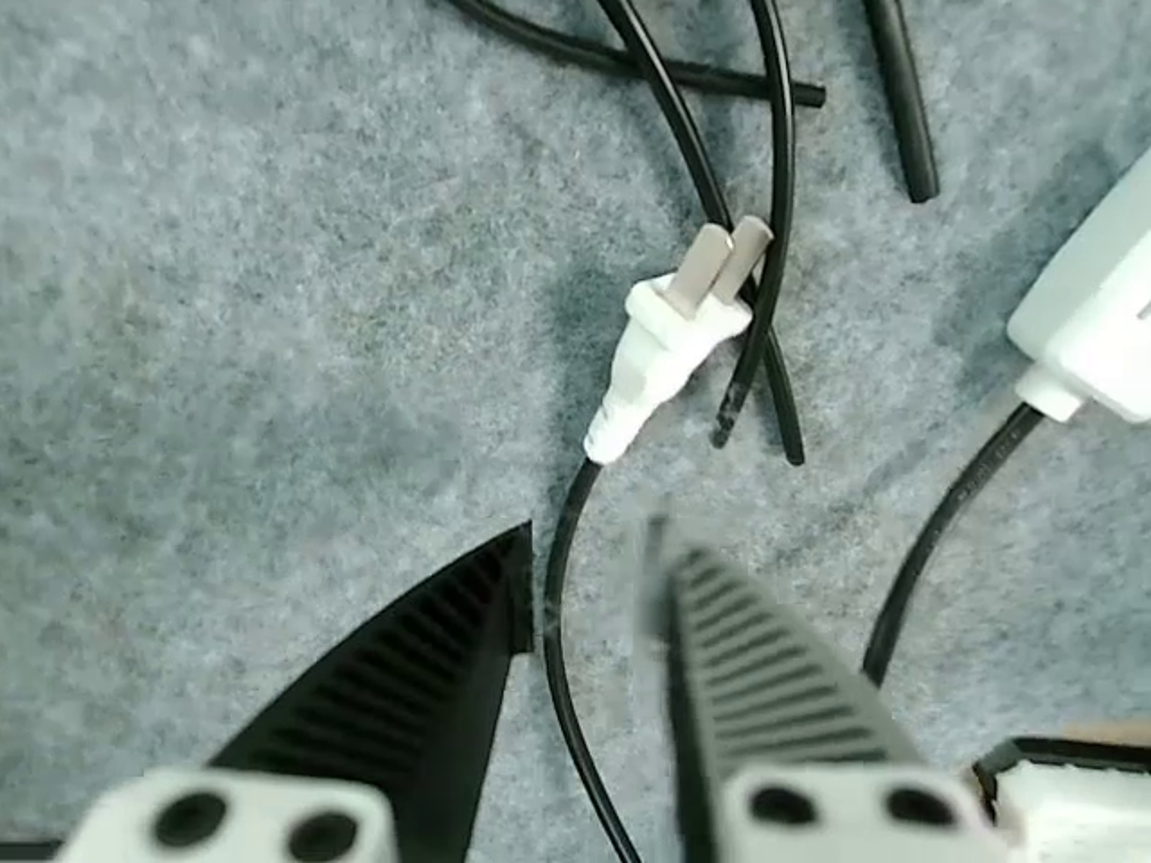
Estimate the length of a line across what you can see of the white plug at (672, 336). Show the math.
Physical size ≈ 1.7 cm
Edge pixels: (630, 295), (700, 364)
Size in the image = √((700 - 630)² + (364 - 295)²) = 98 px
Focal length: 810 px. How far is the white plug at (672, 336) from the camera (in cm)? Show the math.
Depth = focal length × physical size / size in the image = 810 × 1.7 / 98 = 14.1 cm
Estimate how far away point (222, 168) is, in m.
0.129
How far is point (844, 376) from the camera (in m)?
0.160
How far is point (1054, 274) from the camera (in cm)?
14.5
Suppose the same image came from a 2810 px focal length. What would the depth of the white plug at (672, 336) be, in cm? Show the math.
Depth = focal length × physical size / size in the image = 2810 × 1.7 / 98 = 48.7 cm
